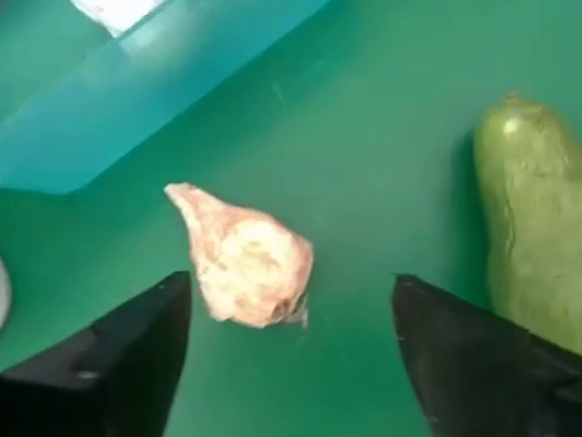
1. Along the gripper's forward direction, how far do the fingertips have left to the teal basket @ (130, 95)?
About 6.3 cm.
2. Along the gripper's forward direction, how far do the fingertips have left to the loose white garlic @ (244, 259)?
About 3.0 cm.
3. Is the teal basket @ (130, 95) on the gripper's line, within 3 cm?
No
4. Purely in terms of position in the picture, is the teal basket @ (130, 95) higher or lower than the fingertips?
Higher.
